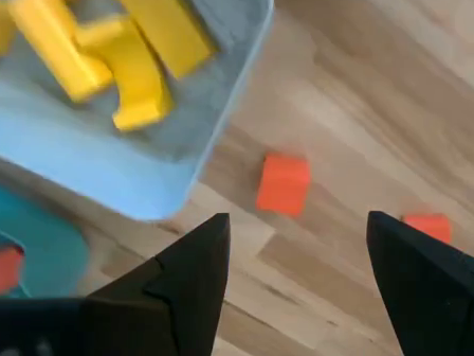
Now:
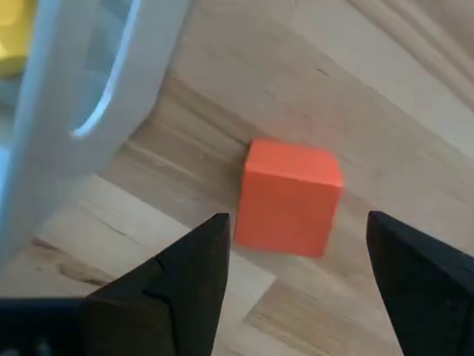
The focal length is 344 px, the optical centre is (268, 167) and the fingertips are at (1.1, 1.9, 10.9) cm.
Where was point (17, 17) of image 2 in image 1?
[160, 94]
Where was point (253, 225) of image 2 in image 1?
[266, 198]
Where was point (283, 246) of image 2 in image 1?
[279, 212]
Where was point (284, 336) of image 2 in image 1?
[279, 267]
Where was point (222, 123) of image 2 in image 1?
[253, 148]
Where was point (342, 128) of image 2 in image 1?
[312, 150]
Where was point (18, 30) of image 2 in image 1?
[161, 101]
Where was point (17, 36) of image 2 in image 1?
[163, 104]
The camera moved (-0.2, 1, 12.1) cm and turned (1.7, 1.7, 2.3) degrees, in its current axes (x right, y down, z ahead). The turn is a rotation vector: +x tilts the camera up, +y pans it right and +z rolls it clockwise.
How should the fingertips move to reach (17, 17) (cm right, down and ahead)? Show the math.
Match in image 1: (160, 94)
Lens distortion: small
Without the rotation = (160, 94) rotated by (-1.7, -1.7, -2.3) degrees = (147, 109)
Disparity in x = 147 − 17 = 130 px
Pixels from centre = 147 − 268 = -121 px
Depth = (focal length × move right − pixels from centre × move ahead) ÷ disparity = (344 × (-0.2) − (-121) × 12.1) ÷ 130 = (-68.8 − (-1464.1)) ÷ 130 = 1395.3 ÷ 130 = 10.7 cm
Right of the camera = (x − centre x) × depth ÷ focal length = (17 − 268) × 10.7 ÷ 344 = -7.8 cm
Down from the camera = (y − centre y) × depth ÷ focal length = (17 − 167) × 10.7 ÷ 344 = -4.7 cm
From the fingertips = (right, down, depth) − fingertips = (-7.8, -4.7, 10.7) − (1.1, 1.9, 10.9) = (-8.9, -6.6, -0.2) cm
Would the fingertips close on that exact spot? no
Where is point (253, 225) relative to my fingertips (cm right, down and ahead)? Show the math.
Match in image 1: (266, 198)
Lens distortion: small
Without the rotation = (266, 198) rotated by (-1.7, -1.7, -2.3) degrees = (257, 209)
Disparity in y = 209 − 225 = -16 px
Pixels from centre = 209 − 167 = 42 px
Depth = (focal length × move down − pixels from centre × move ahead) ÷ disparity = (344 × 1 − 42 × 12.1) ÷ (-16) = (344 − 508.2) ÷ (-16) = -164.2 ÷ (-16) = 10.3 cm
Right of the camera = (x − centre x) × depth ÷ focal length = (253 − 268) × 10.3 ÷ 344 = -0.4 cm
Down from the camera = (y − centre y) × depth ÷ focal length = (225 − 167) × 10.3 ÷ 344 = 1.7 cm
From the fingertips = (right, down, depth) − fingertips = (-0.4, 1.7, 10.3) − (1.1, 1.9, 10.9) = (-1.5, -0.2, -0.6) cm
Would the fingertips close on that exact spot? yes
